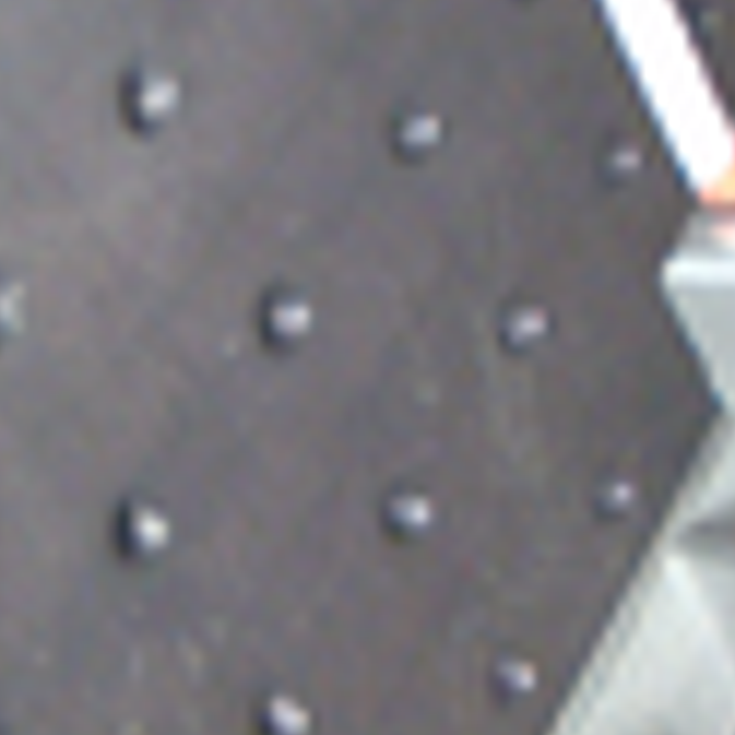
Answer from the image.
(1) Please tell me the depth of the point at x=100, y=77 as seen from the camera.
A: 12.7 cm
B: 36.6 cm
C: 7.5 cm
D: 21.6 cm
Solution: A: 12.7 cm
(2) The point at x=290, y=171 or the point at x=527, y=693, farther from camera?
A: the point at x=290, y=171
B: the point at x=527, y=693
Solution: B: the point at x=527, y=693
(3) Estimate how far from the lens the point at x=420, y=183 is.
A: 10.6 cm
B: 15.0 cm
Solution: B: 15.0 cm
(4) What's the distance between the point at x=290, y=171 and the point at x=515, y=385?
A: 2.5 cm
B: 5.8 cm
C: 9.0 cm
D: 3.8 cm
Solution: D: 3.8 cm
